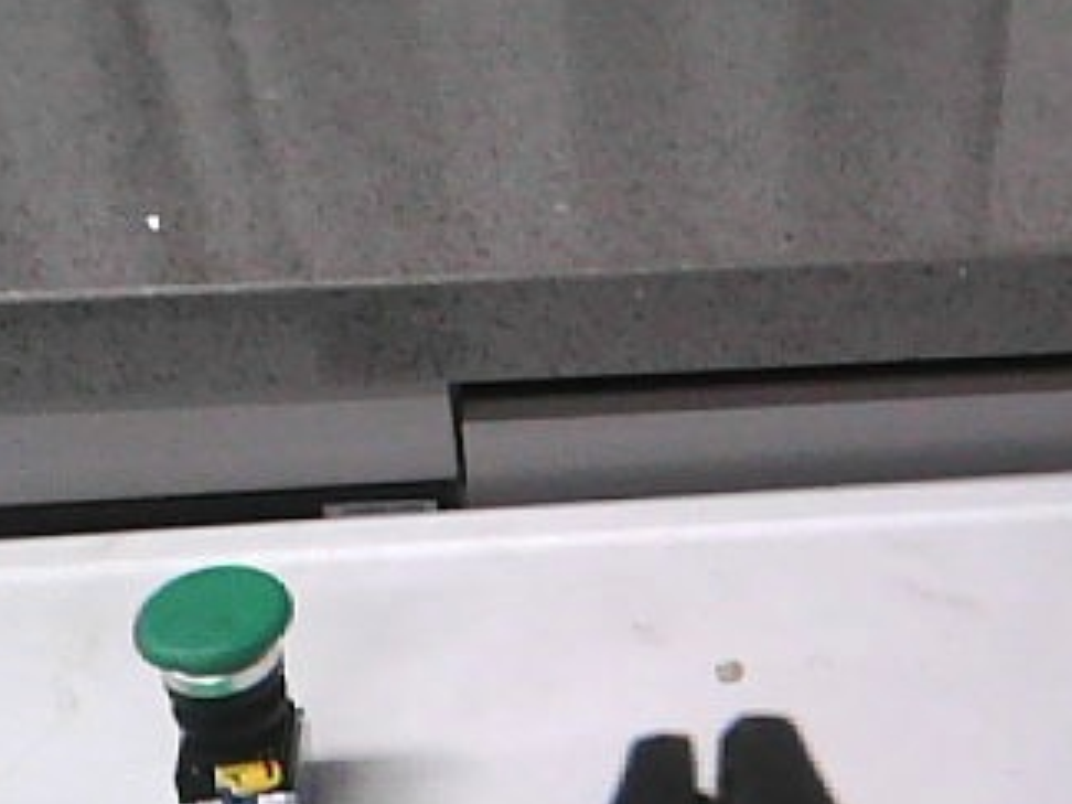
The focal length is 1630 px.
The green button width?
0.037 m

